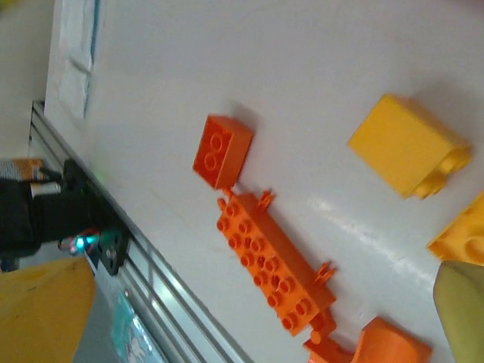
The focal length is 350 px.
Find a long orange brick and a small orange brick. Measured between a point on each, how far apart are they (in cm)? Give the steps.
Long orange brick: at (275, 262), depth ≈ 22.1 cm
Small orange brick: at (222, 151), depth ≈ 25.5 cm
Difference in the image plane ≈ 8.0 cm
Depth difference = 25.5 − 22.1 = 3.4 cm
Straight-line distance = √(difference in the image plane² + depth difference²) = √(8.0² + 3.4²) = 8.7 cm
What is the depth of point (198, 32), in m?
0.30
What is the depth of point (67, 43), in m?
0.50
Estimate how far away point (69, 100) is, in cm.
50.2
